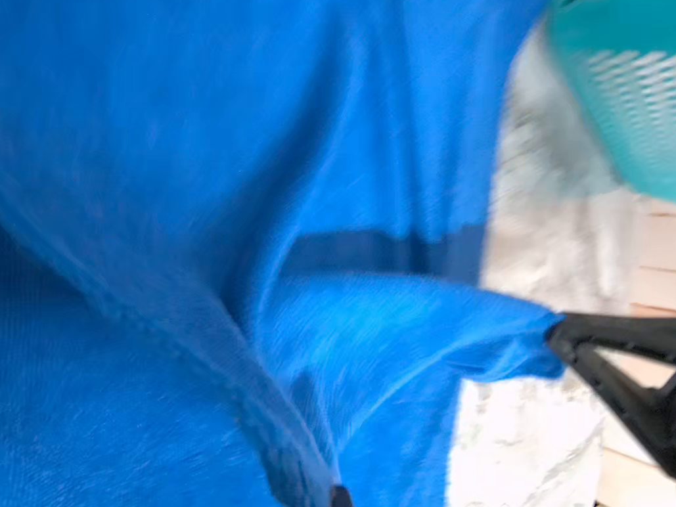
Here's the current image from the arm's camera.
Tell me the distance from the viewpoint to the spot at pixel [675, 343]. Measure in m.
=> ~0.200m
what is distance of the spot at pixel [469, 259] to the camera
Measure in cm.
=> ~25.1cm
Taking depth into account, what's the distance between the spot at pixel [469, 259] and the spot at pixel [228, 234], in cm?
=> ~15.7cm
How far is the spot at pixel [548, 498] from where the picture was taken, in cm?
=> ~44.9cm
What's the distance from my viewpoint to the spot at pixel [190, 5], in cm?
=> ~12.2cm
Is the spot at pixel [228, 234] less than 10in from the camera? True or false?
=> true
